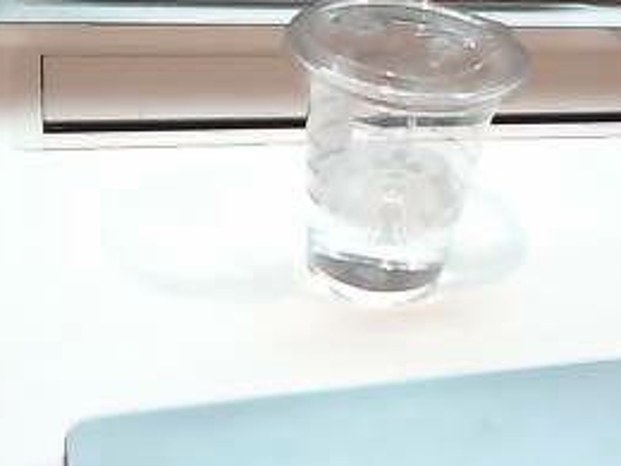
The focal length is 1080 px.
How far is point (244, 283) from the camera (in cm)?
44.6
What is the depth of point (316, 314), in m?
0.432
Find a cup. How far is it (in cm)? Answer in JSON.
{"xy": [412, 75], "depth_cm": 40.0}
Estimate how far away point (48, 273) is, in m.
0.436
